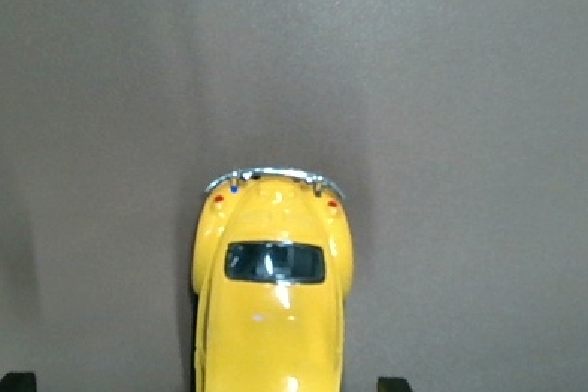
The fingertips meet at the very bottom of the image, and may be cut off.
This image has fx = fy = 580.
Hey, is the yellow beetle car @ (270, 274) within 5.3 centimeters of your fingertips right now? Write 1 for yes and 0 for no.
1
